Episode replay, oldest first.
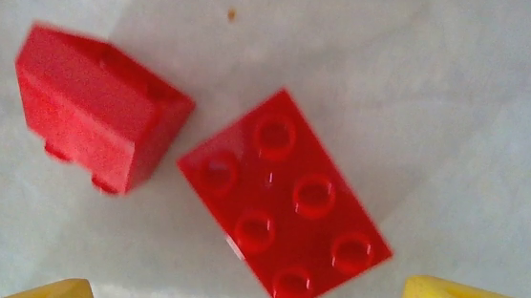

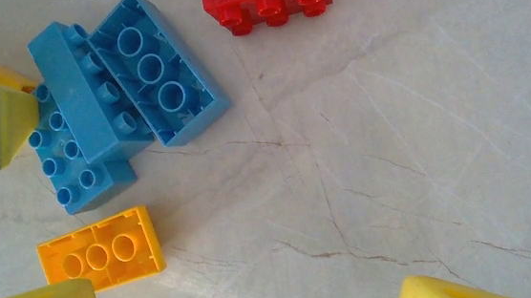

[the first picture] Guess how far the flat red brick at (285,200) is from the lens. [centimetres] Roughly 8.5 centimetres.
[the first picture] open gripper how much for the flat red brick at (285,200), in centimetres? Just about 2.9 centimetres.
